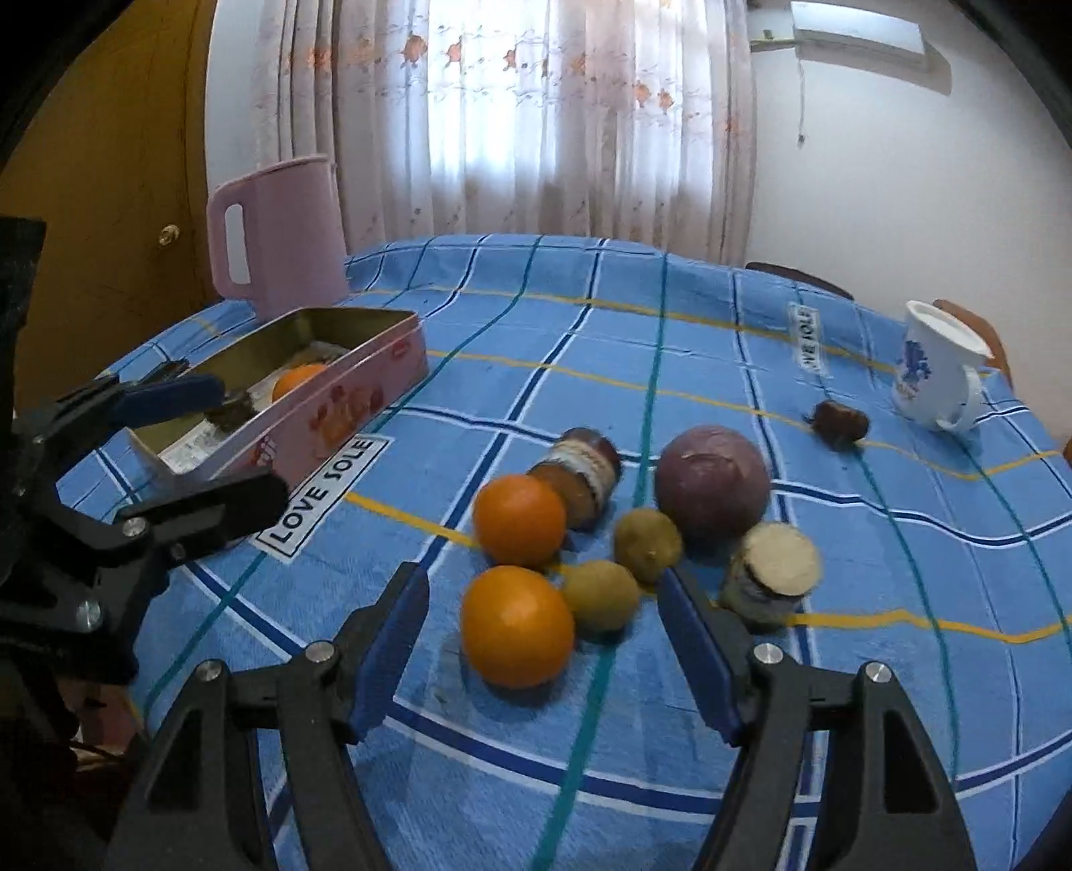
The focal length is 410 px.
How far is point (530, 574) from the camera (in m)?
0.123
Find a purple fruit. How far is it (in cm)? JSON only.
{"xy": [712, 482], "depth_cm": 14.0}
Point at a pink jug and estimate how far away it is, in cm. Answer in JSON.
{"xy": [292, 219], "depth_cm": 37.2}
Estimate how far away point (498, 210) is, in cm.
116.7
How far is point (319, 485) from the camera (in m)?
0.194
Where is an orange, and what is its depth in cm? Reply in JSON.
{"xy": [515, 618], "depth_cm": 10.8}
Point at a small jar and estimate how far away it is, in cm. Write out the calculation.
Location: (582, 463)
Edge pixels: (550, 448), (608, 501)
Span in pixels = √((608 - 550)² + (501 - 448)²) = 79 px
True span ≈ 3.2 cm
Depth = focal length · true span / span in pixels = 410 · 3.2 / 79 = 16.6 cm
